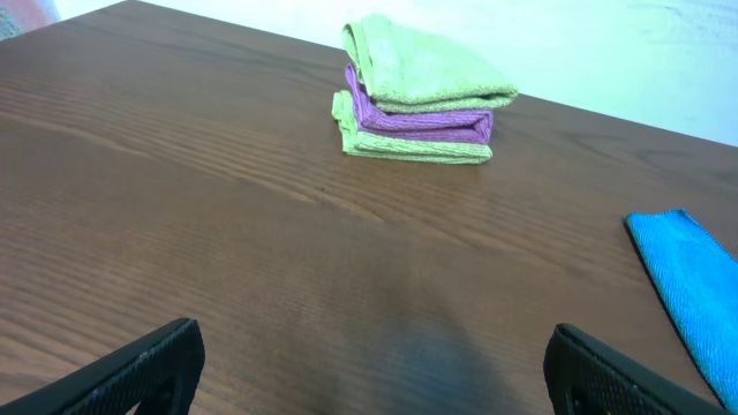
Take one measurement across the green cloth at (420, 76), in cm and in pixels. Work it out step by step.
Physical size ≈ 16.4 cm
Edge pixels: (346, 50), (503, 105)
Size in pixels = √((503 - 346)² + (105 - 50)²) = 166 px
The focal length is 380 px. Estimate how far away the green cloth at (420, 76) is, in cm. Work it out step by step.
Depth = focal length × physical size / size in pixels = 380 × 16.4 / 166 = 37.5 cm
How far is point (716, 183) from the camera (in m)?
0.46
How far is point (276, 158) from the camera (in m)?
0.37
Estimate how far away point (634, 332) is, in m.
0.28
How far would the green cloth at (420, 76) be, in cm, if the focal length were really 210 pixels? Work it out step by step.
Depth = focal length × physical size / size in pixels = 210 × 16.4 / 166 = 20.7 cm
